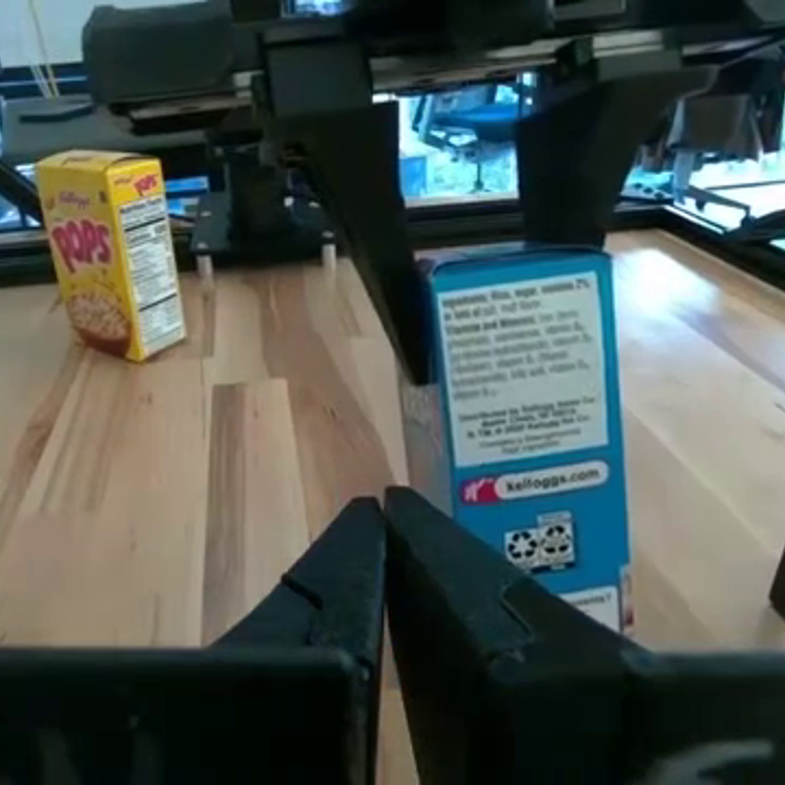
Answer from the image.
Question: If the yellow box near <99, 186> were dragged vertically to the bottom of the photo, would the bottom-left quarter contain it?
(A) yes
(B) no
Answer: A

Question: Compared with the spot now at the image centre, does the blue carton near <515, 454> slip out of the picture later or earlier when the camera turns right?
(A) earlier
(B) later
Answer: B

Question: To move the blue carton near <515, 454> off the picture by the shortest route, should it be slid left or right?
(A) right
(B) left
Answer: A

Question: A vertical line starts at the photo's centre and slides sideways. To cross the yellow box near <99, 186> before reaching a side edge, which way should it slide, right or left?
(A) left
(B) right
Answer: A

